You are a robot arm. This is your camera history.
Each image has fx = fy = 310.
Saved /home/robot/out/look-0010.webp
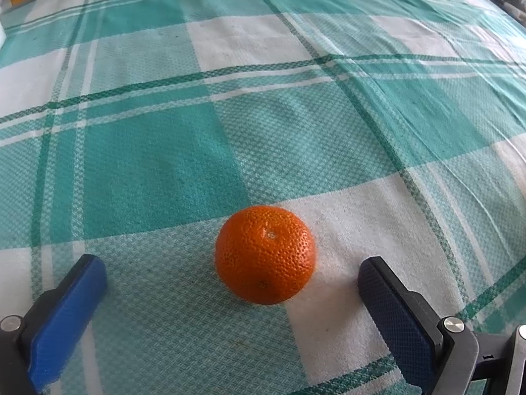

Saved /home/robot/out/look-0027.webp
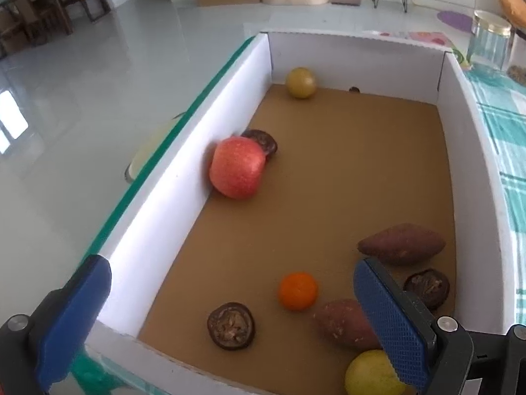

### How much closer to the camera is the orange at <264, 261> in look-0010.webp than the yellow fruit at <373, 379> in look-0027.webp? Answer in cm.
7.9 cm.

